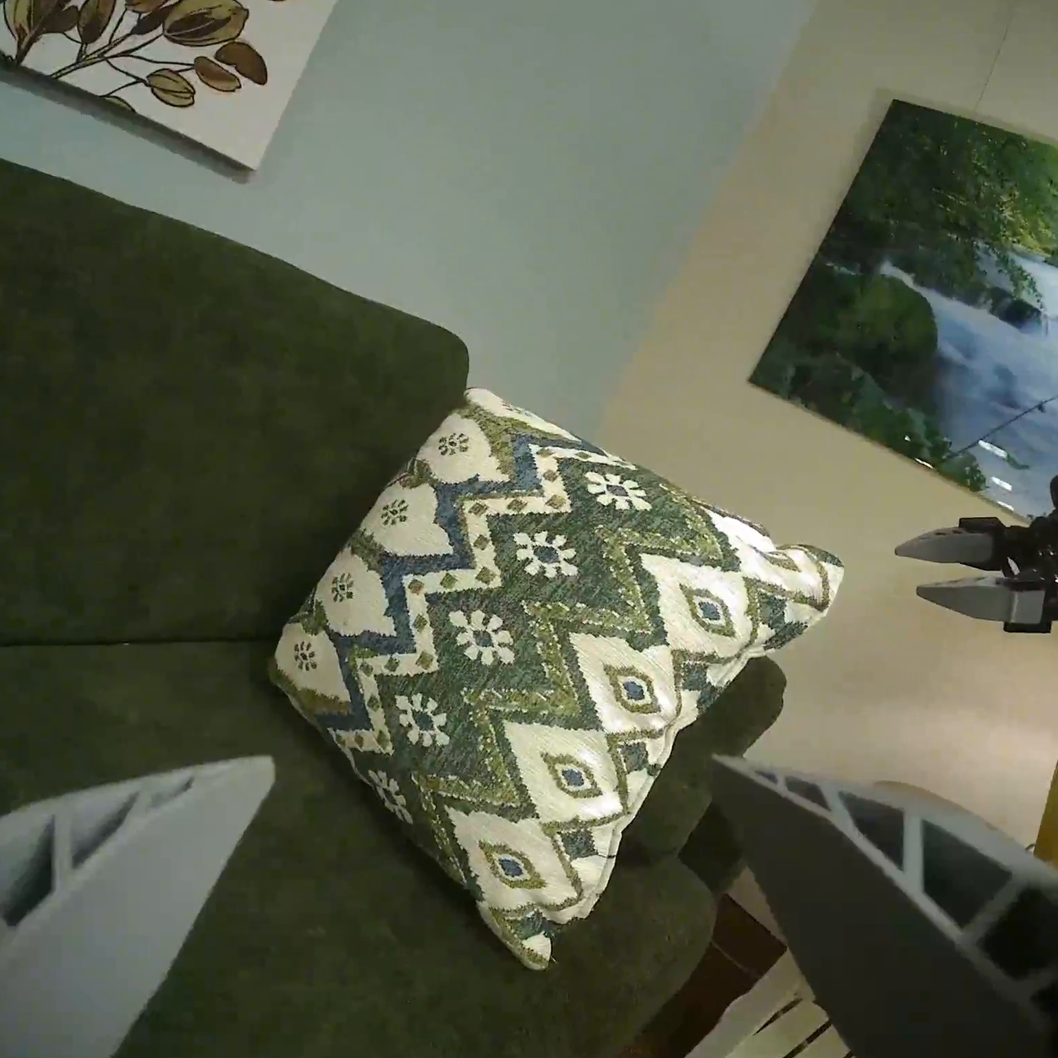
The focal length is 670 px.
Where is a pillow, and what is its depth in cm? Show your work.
Position in the image: (536, 609)
Opposite edges: (396, 816), (661, 478)
Size in pixels = sqrt((661 - 396)**2 + (816 - 478)**2) = 429 px
Real size ~ 36.7 cm
Depth = focal length * real size / size in pixels = 670 * 36.7 / 429 = 57.3 cm
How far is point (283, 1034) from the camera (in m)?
0.388
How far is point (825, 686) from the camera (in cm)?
154.9
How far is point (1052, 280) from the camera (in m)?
1.214
